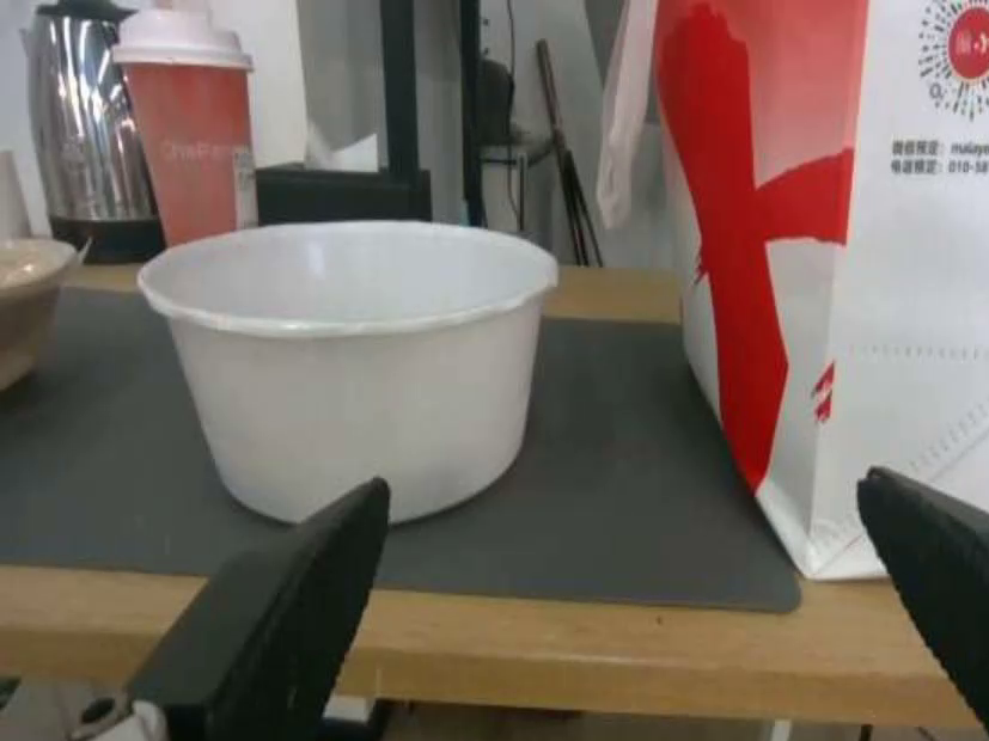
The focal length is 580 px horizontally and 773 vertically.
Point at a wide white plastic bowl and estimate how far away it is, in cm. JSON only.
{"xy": [356, 350], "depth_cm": 26.2}
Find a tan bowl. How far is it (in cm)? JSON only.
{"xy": [22, 324], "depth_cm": 39.7}
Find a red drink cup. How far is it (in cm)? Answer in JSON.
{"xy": [185, 67], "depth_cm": 40.7}
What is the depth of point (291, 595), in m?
0.085
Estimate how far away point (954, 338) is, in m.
0.265
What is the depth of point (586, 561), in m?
0.298
